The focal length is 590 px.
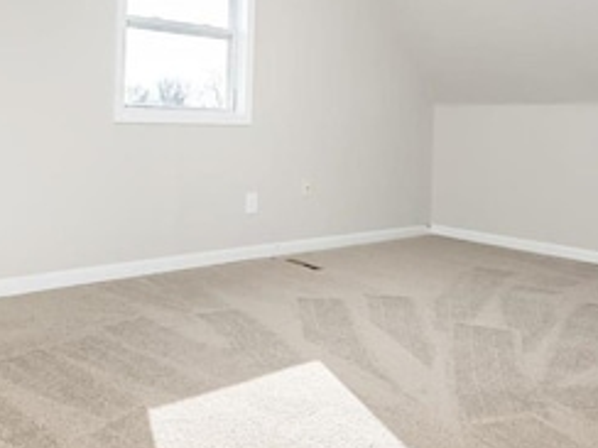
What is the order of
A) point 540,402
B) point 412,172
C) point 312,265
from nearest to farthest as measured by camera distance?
point 540,402 < point 312,265 < point 412,172

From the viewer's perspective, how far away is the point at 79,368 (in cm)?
215

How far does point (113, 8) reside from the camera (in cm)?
302

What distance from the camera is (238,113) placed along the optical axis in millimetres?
3820

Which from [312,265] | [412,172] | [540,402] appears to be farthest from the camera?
[412,172]

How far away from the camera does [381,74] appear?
189 inches

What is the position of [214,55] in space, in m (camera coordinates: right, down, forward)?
(-0.57, -1.13, 3.76)

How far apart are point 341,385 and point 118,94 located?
1913 millimetres

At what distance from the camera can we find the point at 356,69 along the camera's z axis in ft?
15.0

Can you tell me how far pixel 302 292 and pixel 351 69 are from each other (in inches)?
78.0

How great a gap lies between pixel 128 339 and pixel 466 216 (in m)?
3.48

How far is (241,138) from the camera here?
3.85 metres

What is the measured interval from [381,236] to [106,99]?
263cm

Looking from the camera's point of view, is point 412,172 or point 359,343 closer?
point 359,343

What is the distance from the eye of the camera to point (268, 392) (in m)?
2.13

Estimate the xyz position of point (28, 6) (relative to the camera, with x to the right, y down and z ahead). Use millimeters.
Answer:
(-1385, -1111, 2687)

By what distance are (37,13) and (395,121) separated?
121 inches

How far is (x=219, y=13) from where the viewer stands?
3.72 metres

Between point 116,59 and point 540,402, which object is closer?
point 540,402

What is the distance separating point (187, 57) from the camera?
3.60 meters

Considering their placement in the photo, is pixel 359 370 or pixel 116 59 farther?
pixel 116 59

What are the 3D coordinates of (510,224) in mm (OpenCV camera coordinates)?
(1537, -70, 5006)

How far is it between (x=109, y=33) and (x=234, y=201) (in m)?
1.38
